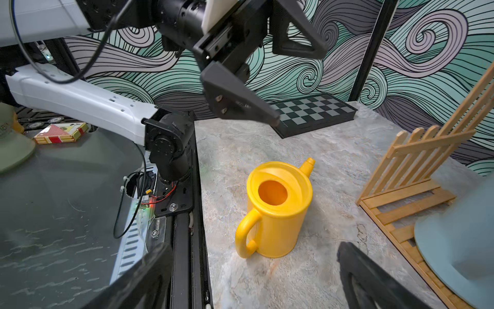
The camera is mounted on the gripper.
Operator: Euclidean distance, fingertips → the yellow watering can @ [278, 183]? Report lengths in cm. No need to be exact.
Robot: 16 cm
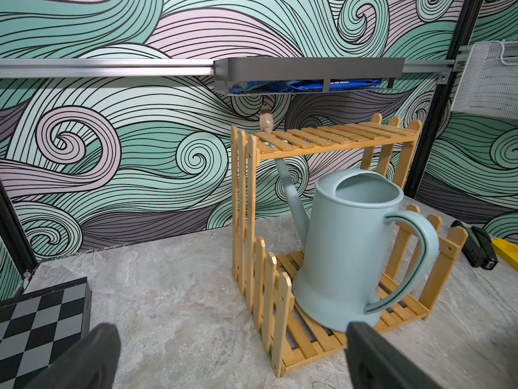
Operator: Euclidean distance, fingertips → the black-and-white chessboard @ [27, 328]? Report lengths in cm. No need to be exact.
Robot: 44 cm
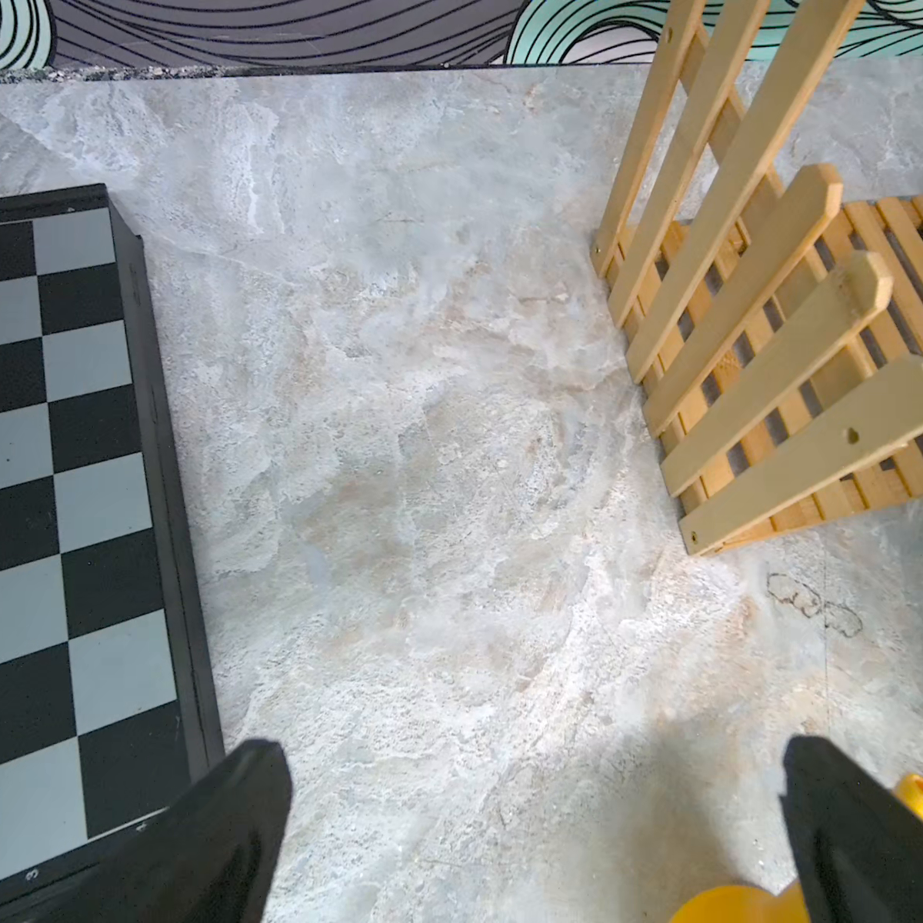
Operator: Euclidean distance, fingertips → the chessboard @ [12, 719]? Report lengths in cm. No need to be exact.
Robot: 23 cm
